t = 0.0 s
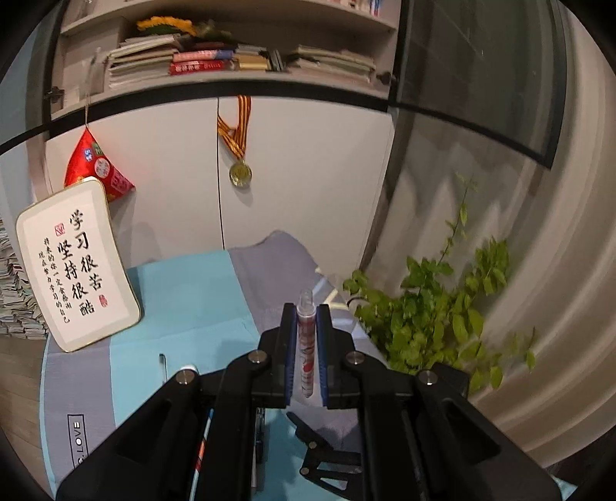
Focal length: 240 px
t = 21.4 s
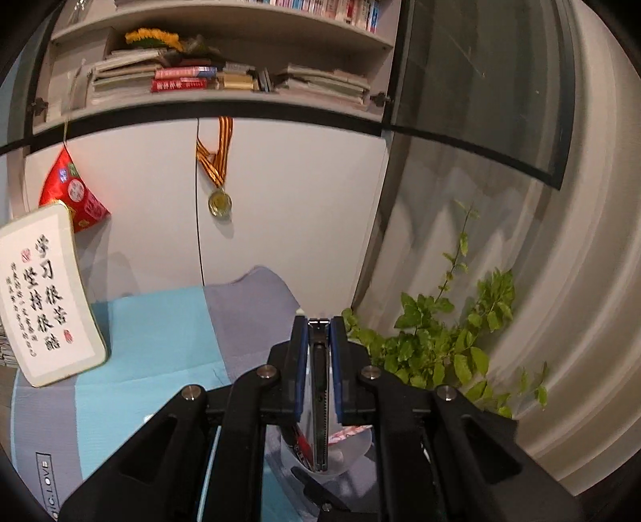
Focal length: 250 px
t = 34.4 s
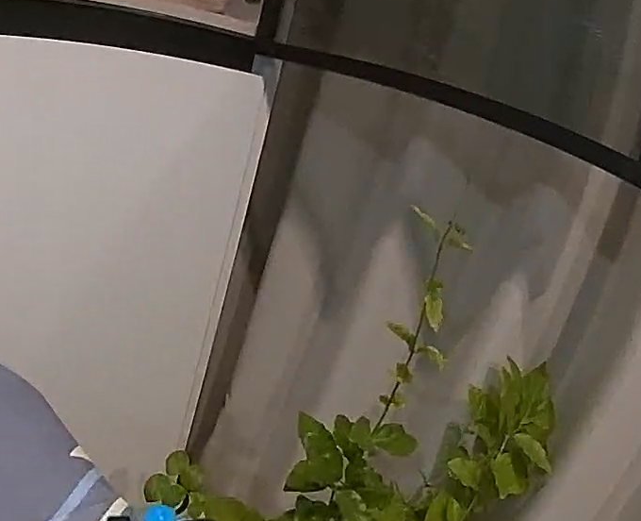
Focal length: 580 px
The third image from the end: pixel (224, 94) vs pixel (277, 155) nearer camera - pixel (224, 94)
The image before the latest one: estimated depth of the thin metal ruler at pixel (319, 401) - 0.11 m
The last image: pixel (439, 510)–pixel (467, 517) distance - 0.07 m
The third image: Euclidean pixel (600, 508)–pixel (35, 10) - 0.84 m
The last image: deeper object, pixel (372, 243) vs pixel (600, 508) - pixel (372, 243)
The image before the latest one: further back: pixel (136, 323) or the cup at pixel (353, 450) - pixel (136, 323)
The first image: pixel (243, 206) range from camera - 0.63 m
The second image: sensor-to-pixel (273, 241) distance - 0.66 m
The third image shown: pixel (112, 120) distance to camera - 0.63 m
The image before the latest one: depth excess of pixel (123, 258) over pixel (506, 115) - 0.12 m
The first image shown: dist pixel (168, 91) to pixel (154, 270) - 0.42 m
